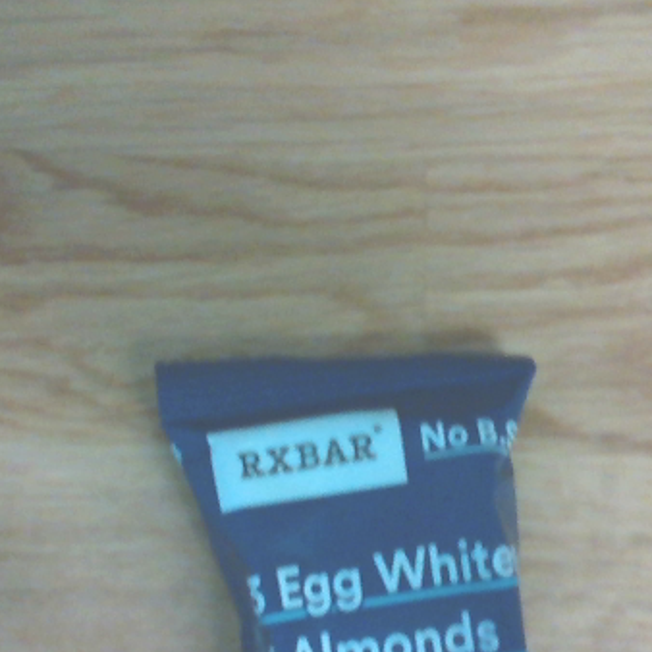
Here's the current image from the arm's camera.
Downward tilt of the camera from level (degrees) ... 78
